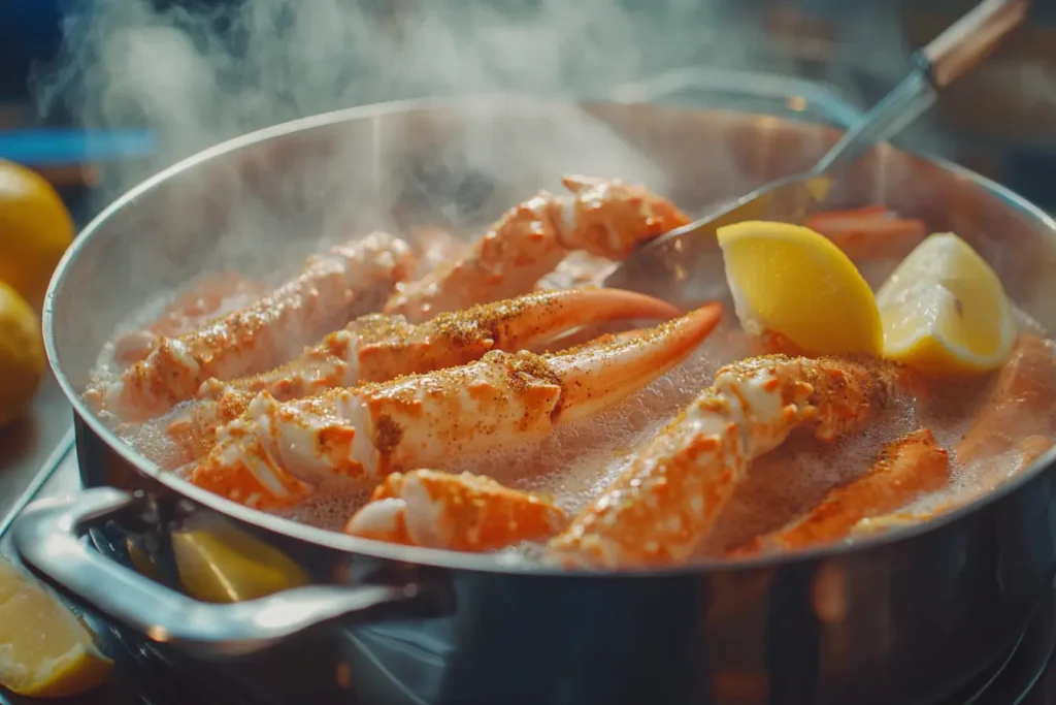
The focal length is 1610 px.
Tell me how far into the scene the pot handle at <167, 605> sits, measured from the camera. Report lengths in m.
0.42 m from the camera.
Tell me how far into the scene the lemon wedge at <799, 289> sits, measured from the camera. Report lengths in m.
0.59 m from the camera.
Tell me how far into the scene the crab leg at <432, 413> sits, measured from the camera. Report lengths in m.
0.53 m from the camera.
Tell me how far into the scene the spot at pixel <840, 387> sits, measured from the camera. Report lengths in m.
0.55 m from the camera.
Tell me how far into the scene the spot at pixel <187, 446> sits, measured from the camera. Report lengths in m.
0.56 m from the camera.
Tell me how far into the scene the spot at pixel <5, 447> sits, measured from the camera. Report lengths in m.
0.66 m from the camera.
